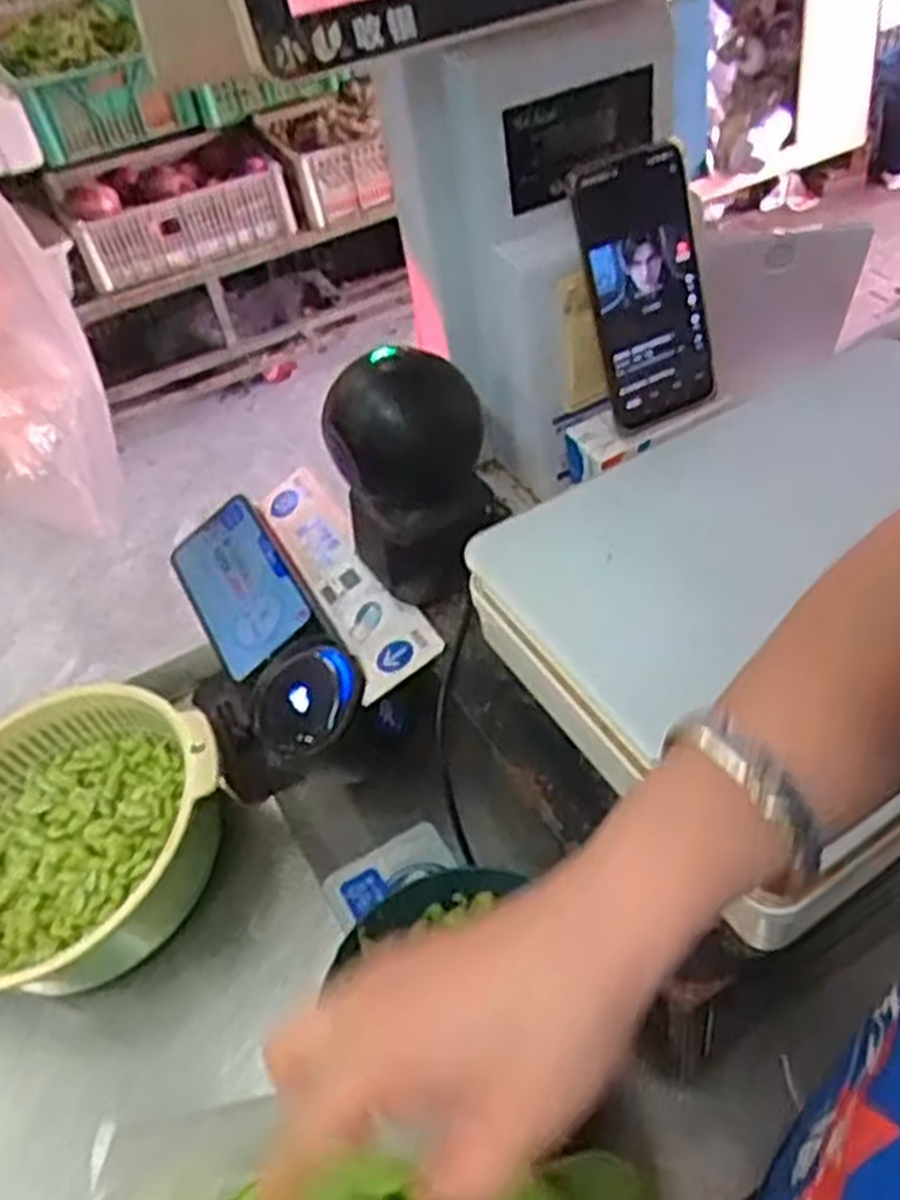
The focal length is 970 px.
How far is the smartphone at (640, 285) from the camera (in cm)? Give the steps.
Opposite edges: (622, 154), (673, 414)
Actual size across the line of sight ≈ 16.2 cm
Size in pixels = √((673 − 622)² + (414 − 154)²) = 265 px
Depth = focal length × actual size / size in pixels = 970 × 16.2 / 265 = 59.3 cm
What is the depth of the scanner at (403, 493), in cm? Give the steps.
Opposite edges: (379, 346), (453, 595)
Actual size across the line of sight ≈ 16.5 cm
Size in pixels = √((453 − 379)² + (595 − 346)²) = 260 px
Depth = focal length × actual size / size in pixels = 970 × 16.5 / 260 = 61.6 cm
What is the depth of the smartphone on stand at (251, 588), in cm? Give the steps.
Opposite edges: (201, 523), (277, 653)
Actual size across the line of sight ≈ 10.9 cm
Size in pixels = √((277 − 201)² + (653 − 523)²) = 151 px
Depth = focal length × actual size / size in pixels = 970 × 10.9 / 151 = 70.0 cm
